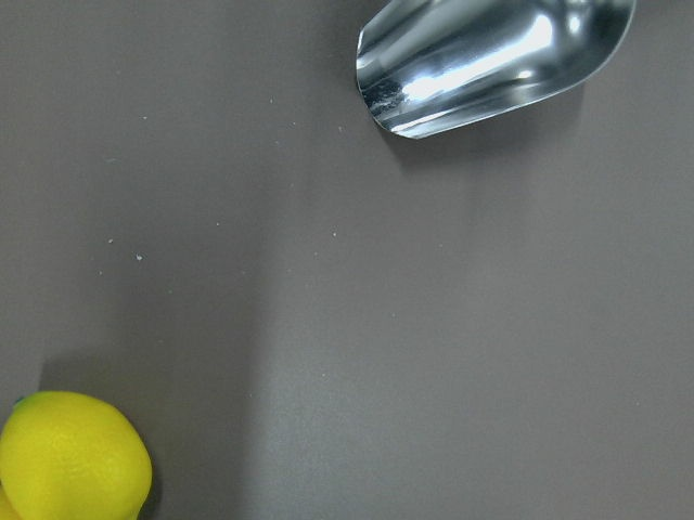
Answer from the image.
### Estimate how far from the lens point [542, 208] is. Measure in centimetres.
~31.1cm

### Let me know the depth of the metal scoop at [488, 60]. Measure in centimetres.
~28.3cm

### Quick one: depth of point [100, 346] in centimetres?
~31.1cm

